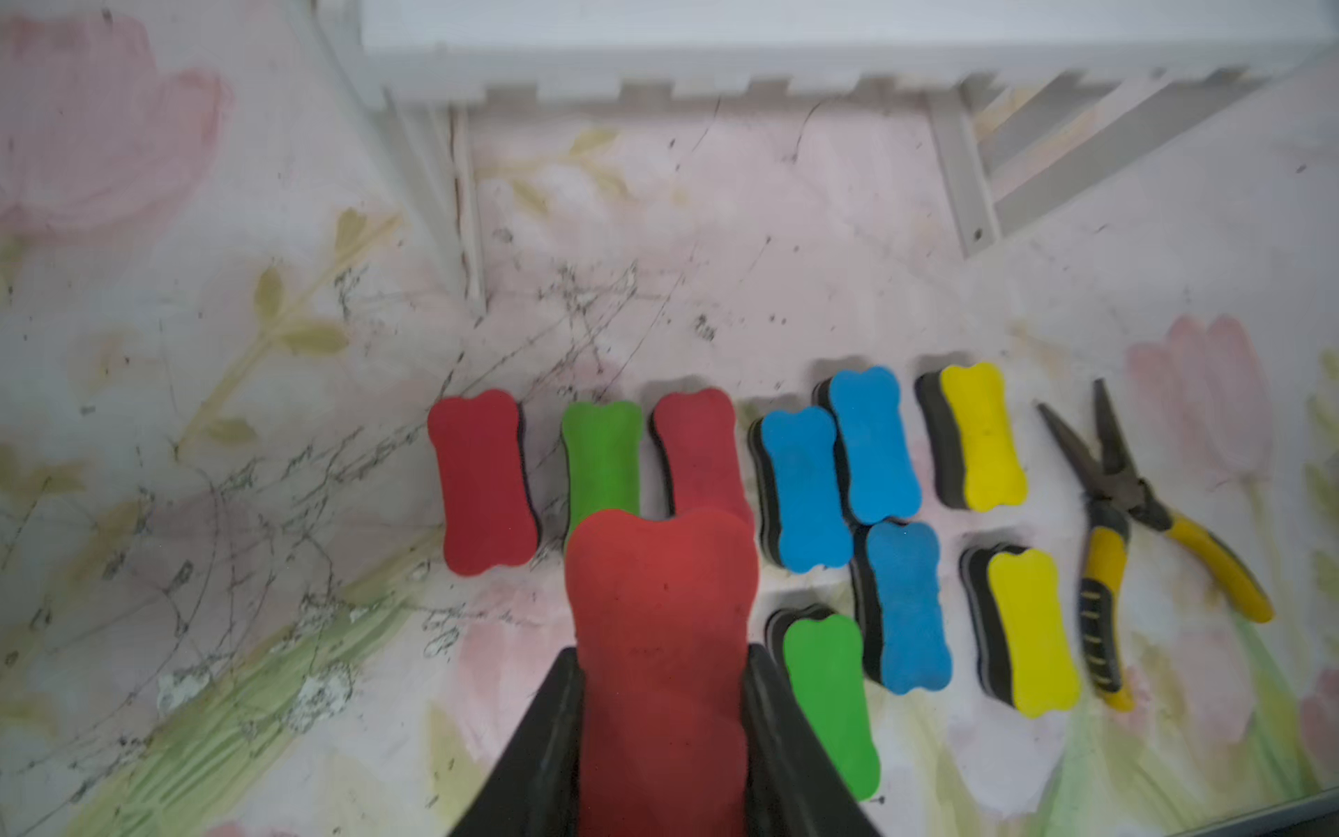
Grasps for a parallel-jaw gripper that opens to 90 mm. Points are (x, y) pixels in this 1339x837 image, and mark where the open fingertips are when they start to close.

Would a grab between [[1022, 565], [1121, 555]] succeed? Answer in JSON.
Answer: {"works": false, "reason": "finger_hits_object"}

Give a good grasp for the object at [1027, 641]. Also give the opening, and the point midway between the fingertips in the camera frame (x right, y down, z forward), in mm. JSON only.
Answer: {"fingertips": [[948, 663], [1070, 629]], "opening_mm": 74, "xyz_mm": [180, 114, 240]}

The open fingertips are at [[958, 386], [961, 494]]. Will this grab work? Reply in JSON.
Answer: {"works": false, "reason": "too_narrow"}

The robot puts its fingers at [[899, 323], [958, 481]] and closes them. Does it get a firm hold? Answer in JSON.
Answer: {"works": false, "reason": "finger_hits_object"}

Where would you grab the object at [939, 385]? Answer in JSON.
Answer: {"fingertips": [[939, 356], [981, 525]]}

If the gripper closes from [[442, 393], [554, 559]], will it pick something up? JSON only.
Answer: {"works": false, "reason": "blocked"}

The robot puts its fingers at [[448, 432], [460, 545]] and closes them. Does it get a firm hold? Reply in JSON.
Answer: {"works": false, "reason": "too_narrow"}

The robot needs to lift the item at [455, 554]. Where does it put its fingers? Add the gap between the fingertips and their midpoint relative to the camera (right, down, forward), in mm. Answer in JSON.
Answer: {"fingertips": [[424, 494], [553, 469]], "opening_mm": 56, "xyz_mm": [-77, 31, 213]}

